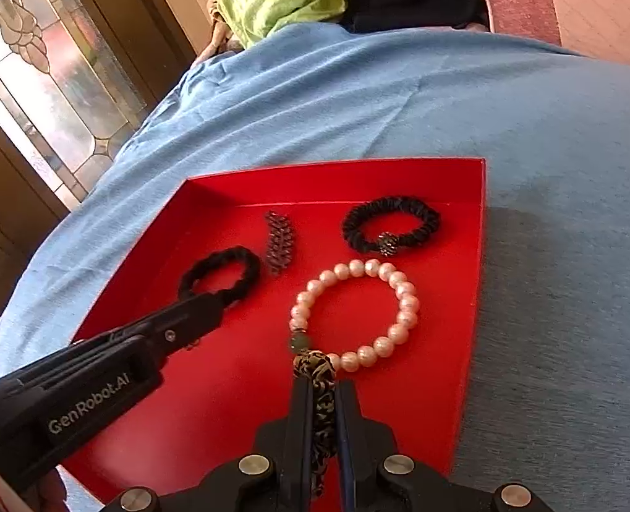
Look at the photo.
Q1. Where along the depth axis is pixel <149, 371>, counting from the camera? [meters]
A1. 0.113 m.

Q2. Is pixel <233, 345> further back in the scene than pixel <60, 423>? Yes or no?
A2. Yes.

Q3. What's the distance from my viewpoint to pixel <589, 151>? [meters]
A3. 0.228 m.

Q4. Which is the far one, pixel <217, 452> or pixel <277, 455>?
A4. Pixel <217, 452>.

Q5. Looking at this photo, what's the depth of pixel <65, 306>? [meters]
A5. 0.311 m.

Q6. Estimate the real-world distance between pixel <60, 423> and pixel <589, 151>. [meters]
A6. 0.342 m.

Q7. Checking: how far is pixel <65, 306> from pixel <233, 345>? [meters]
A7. 0.222 m.

